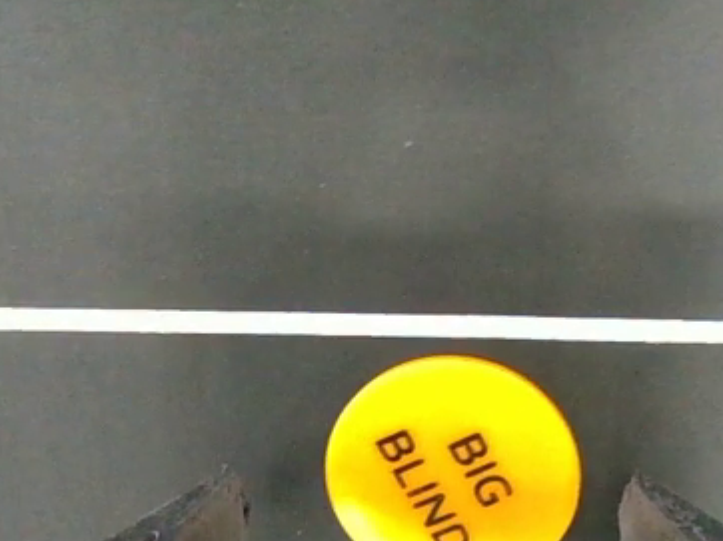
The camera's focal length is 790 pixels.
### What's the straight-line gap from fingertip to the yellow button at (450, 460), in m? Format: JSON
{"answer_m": 0.008}

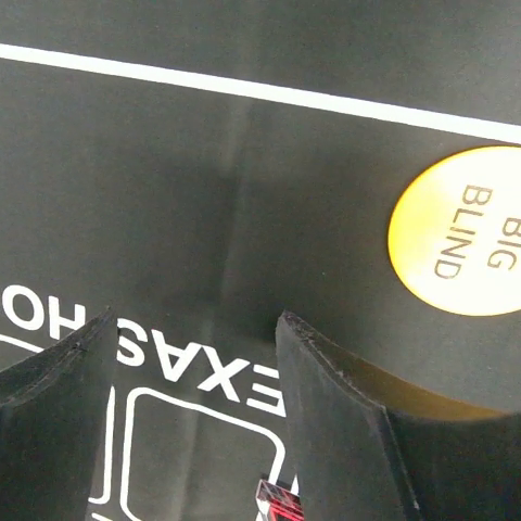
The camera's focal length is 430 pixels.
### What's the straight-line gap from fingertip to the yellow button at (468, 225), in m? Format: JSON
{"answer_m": 0.088}

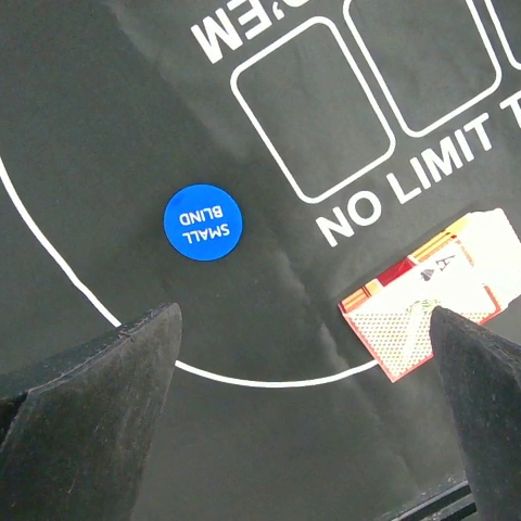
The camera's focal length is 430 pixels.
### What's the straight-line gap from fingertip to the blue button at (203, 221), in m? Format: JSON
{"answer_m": 0.145}

